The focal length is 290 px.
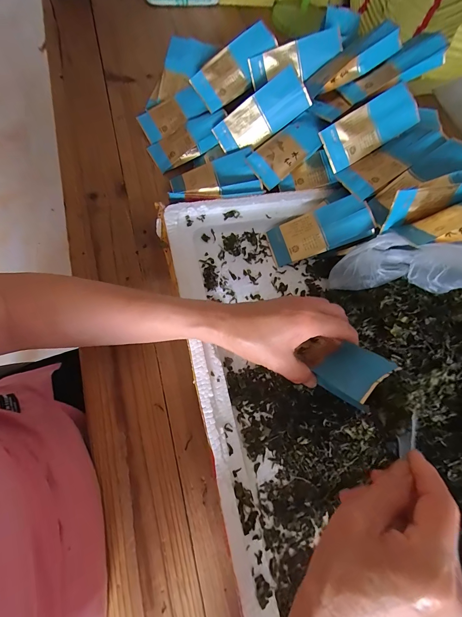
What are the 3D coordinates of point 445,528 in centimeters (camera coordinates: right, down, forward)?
(11.8, 12.1, 16.0)

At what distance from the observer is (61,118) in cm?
45.1

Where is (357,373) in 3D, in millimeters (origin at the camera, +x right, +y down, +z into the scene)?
(115, 58, 264)

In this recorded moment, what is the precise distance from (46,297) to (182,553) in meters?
0.280

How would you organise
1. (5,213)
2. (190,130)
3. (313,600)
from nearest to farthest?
(313,600), (190,130), (5,213)

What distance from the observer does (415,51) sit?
373 mm

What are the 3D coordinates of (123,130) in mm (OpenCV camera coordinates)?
(-178, -294, 482)

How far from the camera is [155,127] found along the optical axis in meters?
0.450

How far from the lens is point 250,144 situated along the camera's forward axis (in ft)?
1.371

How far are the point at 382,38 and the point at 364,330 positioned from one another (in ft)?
1.207

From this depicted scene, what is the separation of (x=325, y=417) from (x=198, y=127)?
439 mm

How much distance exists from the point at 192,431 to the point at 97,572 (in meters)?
0.142

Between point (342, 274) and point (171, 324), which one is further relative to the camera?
point (342, 274)

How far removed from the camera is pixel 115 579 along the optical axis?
10.94 inches

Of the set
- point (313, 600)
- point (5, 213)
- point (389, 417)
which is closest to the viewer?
point (313, 600)

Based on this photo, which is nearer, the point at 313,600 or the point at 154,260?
the point at 313,600

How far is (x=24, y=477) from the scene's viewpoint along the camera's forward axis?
23.2 centimetres

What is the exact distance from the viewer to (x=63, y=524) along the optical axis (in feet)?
0.810

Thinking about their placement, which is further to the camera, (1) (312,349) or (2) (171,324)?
(1) (312,349)

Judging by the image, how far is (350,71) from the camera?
1.257 feet

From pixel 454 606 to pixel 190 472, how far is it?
23.4 cm

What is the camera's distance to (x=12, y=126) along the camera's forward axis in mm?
1073

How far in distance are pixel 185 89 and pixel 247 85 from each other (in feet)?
0.324
